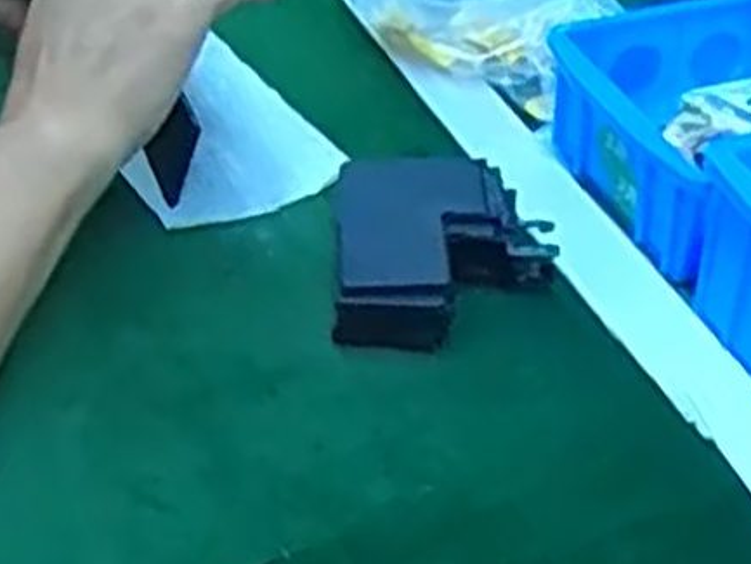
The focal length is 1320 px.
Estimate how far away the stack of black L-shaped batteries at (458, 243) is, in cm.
54.5
